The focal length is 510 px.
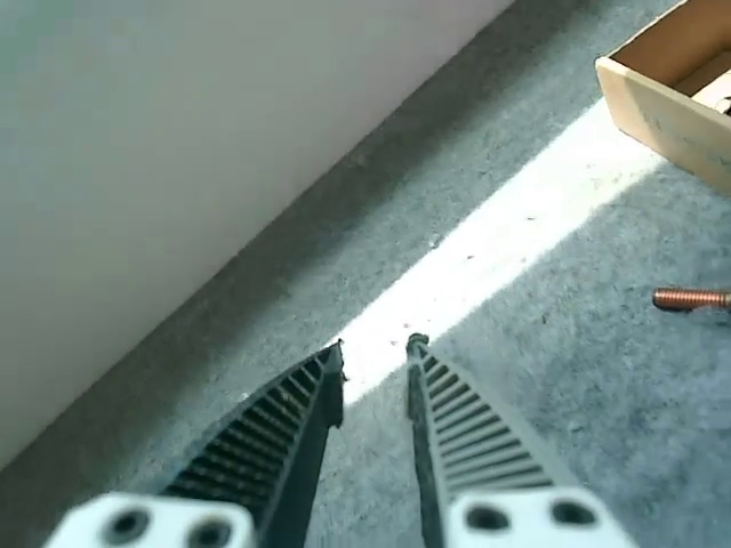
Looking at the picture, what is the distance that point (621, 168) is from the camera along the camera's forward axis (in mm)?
300

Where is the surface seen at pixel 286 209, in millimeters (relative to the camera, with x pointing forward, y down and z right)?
(484, -61, -75)

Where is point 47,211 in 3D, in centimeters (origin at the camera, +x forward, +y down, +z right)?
(40.1, -4.8, -24.7)

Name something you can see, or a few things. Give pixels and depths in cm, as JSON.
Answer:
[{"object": "pale wall", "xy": [171, 137], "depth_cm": 41.2}, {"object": "bolt", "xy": [691, 300], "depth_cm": 23.1}]

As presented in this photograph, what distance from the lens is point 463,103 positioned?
42.6 cm

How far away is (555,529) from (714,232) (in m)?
0.234

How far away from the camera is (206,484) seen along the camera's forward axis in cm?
8.5

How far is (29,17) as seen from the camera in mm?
336

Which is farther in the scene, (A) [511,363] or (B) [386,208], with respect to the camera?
(B) [386,208]

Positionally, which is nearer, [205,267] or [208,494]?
[208,494]

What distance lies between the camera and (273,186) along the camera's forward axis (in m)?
0.469

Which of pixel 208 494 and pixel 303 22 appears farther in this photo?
pixel 303 22

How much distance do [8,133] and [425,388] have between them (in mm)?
389

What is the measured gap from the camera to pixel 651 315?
24.2cm

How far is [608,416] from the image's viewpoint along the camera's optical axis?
228 mm

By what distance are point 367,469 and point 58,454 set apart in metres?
0.328

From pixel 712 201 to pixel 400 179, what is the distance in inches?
8.50

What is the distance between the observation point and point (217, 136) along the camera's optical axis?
1.399ft
